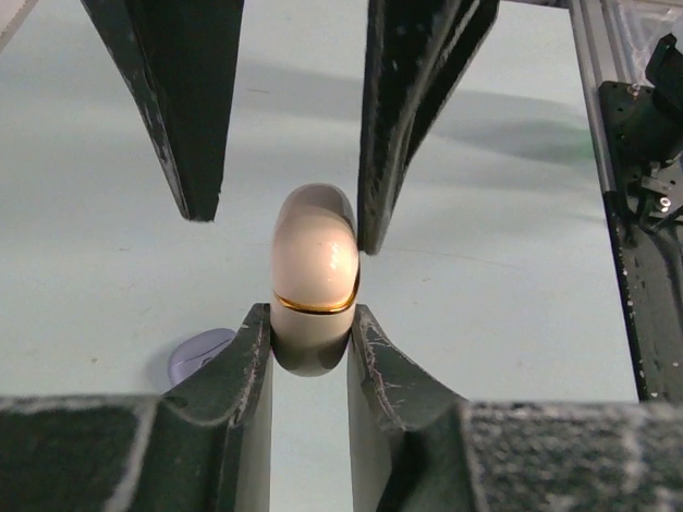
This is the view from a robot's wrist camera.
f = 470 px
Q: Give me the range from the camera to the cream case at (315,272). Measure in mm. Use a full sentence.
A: The camera sees the cream case at (315,272) at a depth of 112 mm.
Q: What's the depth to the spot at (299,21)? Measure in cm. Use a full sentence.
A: The spot at (299,21) lies at roughly 60.6 cm from the camera.
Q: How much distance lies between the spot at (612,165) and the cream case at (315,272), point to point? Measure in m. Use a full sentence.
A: The straight-line distance between the spot at (612,165) and the cream case at (315,272) is 0.522 m.
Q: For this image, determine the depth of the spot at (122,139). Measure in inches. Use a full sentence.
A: The spot at (122,139) is at a depth of 19.2 in.
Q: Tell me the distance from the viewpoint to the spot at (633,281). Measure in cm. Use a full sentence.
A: The distance from the camera to the spot at (633,281) is 45.4 cm.
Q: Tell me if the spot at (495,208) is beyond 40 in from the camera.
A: no
